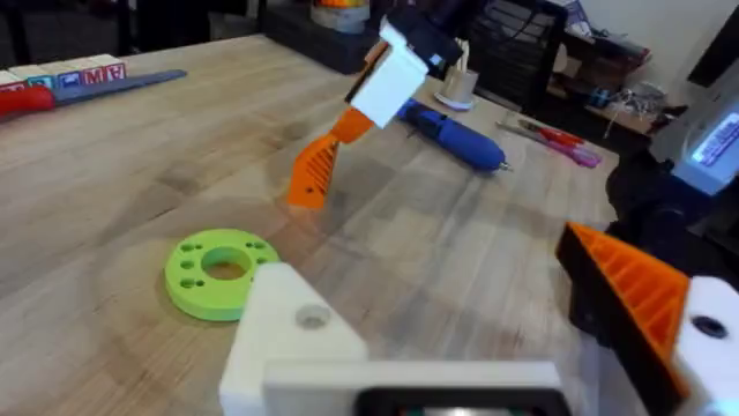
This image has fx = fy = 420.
### Could you estimate how far the point at 594,67 is from the camera (cm)? A rough figure will do. Reply in plain English.
I'd estimate 203 centimeters.

### please estimate depth for the point at 485,36
Measure in cm. A rough figure will do. Reply in plain English.
The point at 485,36 sits about 166 centimeters away.

### At what distance from the camera does the point at 252,209 appear (cm)? A rough figure will do. Reply in plain English.
About 43 centimeters.

### Is it the point at 345,218 or the point at 475,210 that's closer to the camera? Reply in plain English.
I'd say the point at 345,218.

